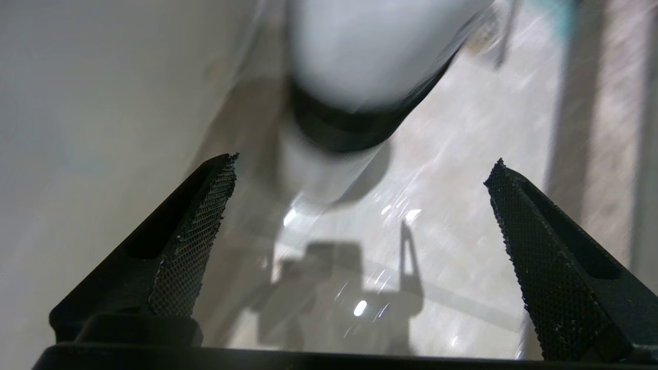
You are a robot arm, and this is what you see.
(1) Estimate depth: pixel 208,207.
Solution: ~0.096 m
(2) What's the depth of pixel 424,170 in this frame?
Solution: ~0.306 m
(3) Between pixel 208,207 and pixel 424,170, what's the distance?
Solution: ~0.244 m
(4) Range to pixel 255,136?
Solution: ~0.294 m
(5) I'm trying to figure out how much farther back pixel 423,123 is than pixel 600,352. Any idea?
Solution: ~0.251 m
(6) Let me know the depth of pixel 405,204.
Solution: ~0.295 m
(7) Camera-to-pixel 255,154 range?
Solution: ~0.290 m
